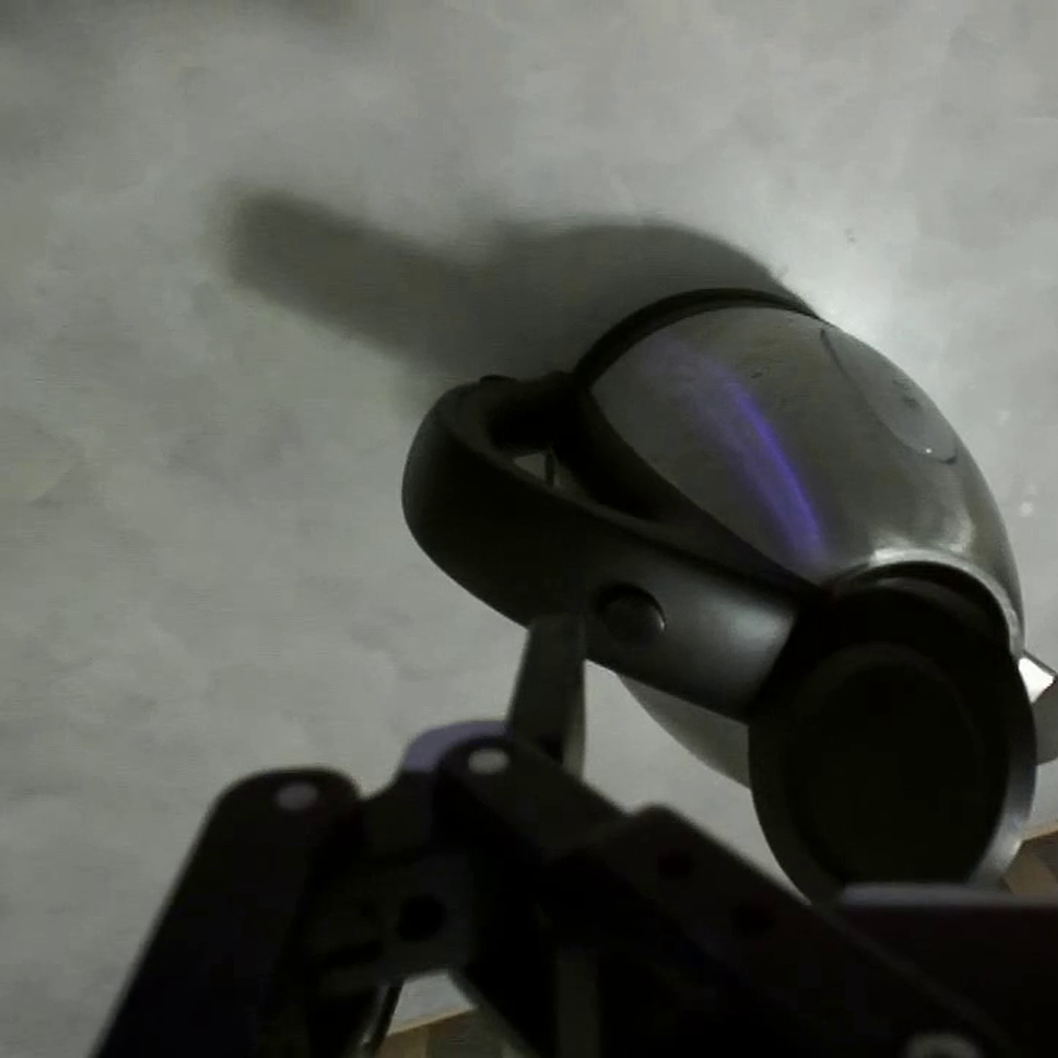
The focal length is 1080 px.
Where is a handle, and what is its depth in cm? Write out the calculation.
Location: (545, 553)
Edges: (432, 409), (757, 691)
Size in pixels = √((757 - 432)² + (691 - 409)²) = 430 px
Physical size ≈ 11.7 cm
Depth = focal length · physical size / size in pixels = 1080 · 11.7 / 430 = 29.4 cm
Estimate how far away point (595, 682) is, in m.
0.54
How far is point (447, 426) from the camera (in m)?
0.29
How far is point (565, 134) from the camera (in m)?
0.44
